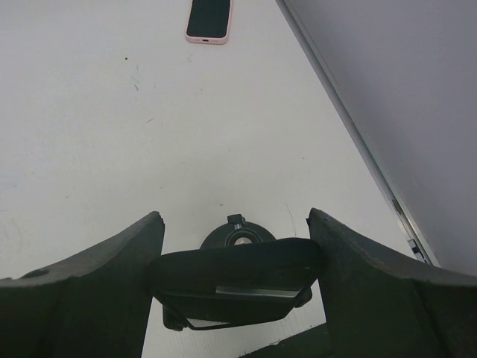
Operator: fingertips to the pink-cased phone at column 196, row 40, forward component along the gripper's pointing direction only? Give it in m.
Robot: 0.426
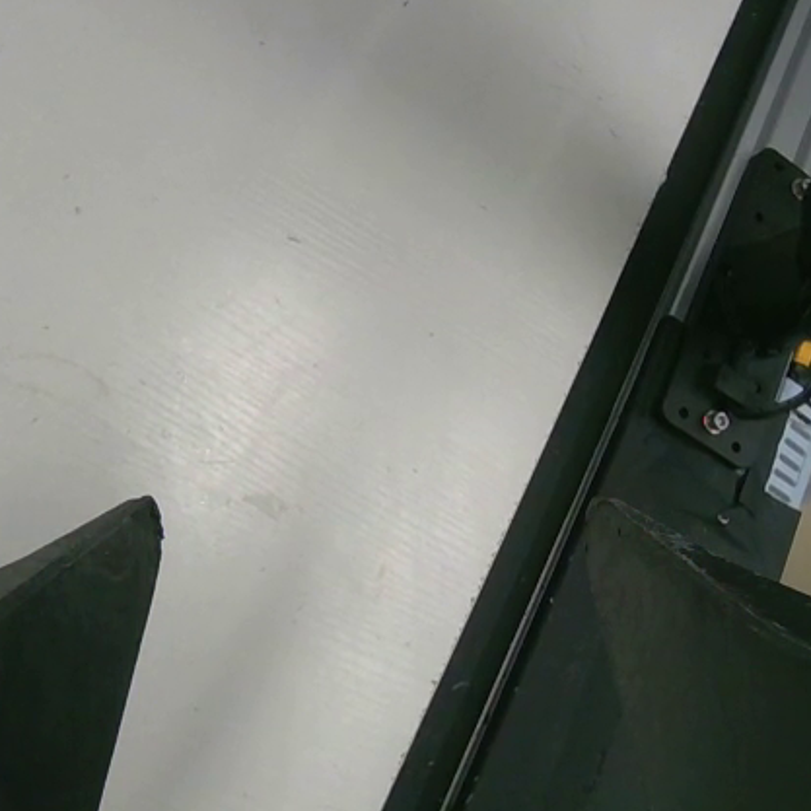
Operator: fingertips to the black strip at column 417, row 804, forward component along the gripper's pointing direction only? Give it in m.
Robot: 0.010
